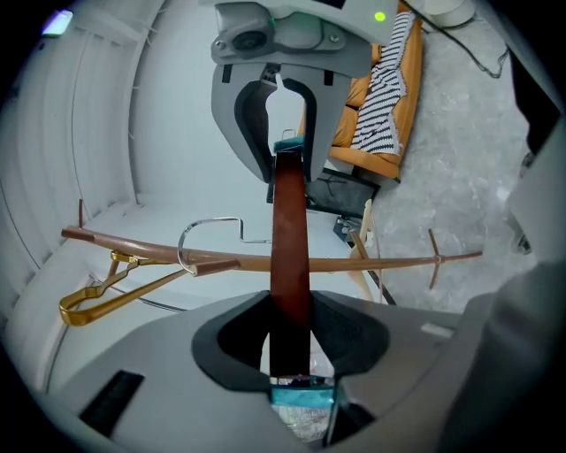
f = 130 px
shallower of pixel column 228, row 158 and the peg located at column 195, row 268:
the peg located at column 195, row 268
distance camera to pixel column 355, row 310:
0.057 meters
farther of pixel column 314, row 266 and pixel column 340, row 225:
pixel column 340, row 225
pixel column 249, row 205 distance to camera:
1.444 meters
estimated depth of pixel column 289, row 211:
0.113 meters
